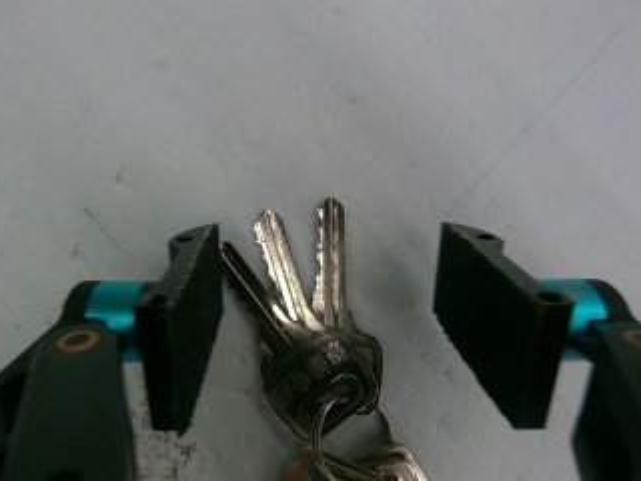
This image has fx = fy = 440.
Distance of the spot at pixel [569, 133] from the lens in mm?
Along the camera's viewing axis, the spot at pixel [569, 133] is 125 mm out.
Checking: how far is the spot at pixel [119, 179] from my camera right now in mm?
The camera sees the spot at pixel [119, 179] at a depth of 107 mm.
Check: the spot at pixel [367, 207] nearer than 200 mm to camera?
yes
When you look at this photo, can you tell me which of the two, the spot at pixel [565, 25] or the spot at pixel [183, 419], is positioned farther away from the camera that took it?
In this photo, of the spot at pixel [565, 25] and the spot at pixel [183, 419], the more distant one is the spot at pixel [565, 25].
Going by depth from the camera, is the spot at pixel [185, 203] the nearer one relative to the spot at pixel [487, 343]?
no
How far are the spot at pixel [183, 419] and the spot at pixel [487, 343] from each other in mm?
From the spot at pixel [183, 419] to the spot at pixel [487, 343] it is 53 mm.
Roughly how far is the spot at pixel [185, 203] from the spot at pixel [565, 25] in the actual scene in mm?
The distance of the spot at pixel [185, 203] from the spot at pixel [565, 25] is about 116 mm.
